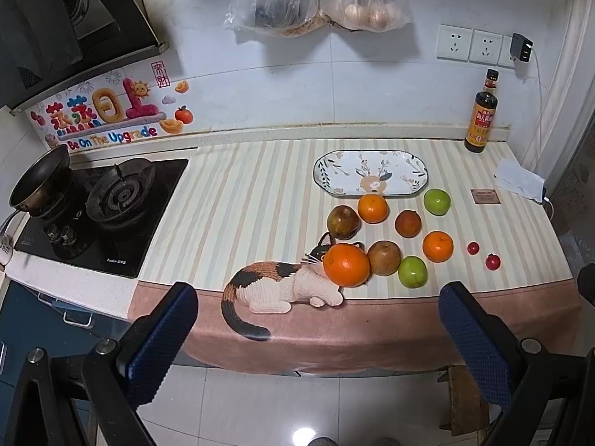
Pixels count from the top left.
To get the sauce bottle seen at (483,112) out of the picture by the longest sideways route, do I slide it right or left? left
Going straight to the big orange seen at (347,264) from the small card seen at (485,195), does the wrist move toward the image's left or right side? left
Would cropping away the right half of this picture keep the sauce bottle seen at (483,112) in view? no
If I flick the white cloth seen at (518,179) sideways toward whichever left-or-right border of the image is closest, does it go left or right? right
